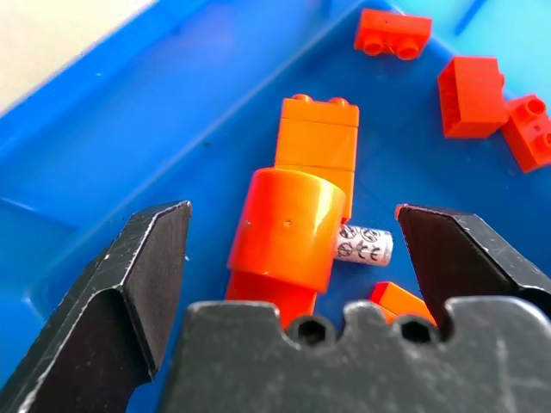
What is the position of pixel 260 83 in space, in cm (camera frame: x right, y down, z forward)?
(-0.5, -5.6, 15.4)

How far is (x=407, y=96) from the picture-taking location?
158 mm

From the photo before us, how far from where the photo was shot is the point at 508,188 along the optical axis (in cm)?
14.4

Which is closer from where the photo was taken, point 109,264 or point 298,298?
point 109,264

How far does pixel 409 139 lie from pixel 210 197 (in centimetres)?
9.2

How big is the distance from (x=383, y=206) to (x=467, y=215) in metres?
0.066

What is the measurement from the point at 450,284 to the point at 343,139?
7.4 centimetres

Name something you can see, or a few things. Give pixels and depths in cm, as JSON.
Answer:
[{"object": "round orange plastic brick", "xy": [286, 229], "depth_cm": 9.6}, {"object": "small silver-grey metal battery", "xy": [365, 243], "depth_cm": 12.5}]

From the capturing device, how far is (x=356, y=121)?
0.449ft

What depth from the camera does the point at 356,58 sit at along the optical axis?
0.163 m

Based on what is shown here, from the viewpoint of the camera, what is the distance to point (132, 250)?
66 millimetres

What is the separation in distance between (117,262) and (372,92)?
0.138m

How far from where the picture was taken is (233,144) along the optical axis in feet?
0.495

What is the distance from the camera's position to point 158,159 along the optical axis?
138 millimetres

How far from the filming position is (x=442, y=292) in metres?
0.080

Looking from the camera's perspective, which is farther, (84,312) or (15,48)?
(15,48)

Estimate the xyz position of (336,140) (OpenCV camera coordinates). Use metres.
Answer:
(0.026, -0.026, 0.135)

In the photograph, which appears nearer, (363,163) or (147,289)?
(147,289)
